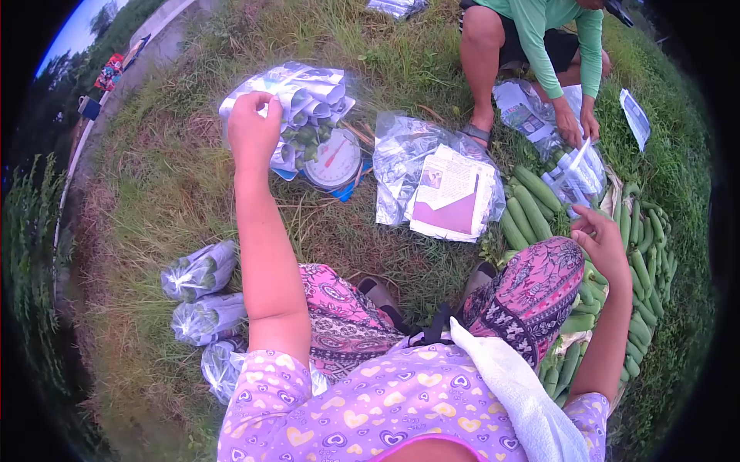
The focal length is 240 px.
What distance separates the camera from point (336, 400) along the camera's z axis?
7.92 inches

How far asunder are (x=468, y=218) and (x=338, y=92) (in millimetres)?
538

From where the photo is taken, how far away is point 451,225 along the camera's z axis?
70.1 centimetres

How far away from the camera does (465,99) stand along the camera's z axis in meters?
0.76

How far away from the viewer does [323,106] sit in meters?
0.49

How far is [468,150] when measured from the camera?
0.75m

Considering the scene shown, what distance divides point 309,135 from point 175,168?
3.141 ft

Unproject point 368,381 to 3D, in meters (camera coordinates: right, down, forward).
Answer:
(0.002, 0.179, 0.242)

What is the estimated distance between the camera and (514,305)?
1.113 ft

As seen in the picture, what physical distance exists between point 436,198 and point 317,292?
50.2 centimetres

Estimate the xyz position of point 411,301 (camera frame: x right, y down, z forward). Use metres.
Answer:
(0.133, 0.206, 0.679)

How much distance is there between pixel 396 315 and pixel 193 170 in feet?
3.67

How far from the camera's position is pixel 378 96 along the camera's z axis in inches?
31.48

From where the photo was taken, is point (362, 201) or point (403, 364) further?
point (362, 201)

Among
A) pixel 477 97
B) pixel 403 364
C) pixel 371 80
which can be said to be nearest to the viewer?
pixel 403 364

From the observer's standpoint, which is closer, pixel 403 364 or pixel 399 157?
pixel 403 364

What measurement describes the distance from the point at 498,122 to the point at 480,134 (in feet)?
0.37

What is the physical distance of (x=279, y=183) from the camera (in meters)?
0.80

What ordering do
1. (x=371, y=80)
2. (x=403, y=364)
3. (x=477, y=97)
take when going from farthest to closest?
(x=371, y=80) > (x=477, y=97) > (x=403, y=364)

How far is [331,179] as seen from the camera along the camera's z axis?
0.78m

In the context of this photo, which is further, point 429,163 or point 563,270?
point 429,163

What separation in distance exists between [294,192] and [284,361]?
675 mm

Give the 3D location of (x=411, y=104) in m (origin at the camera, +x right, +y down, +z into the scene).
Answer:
(0.160, -0.453, 0.744)
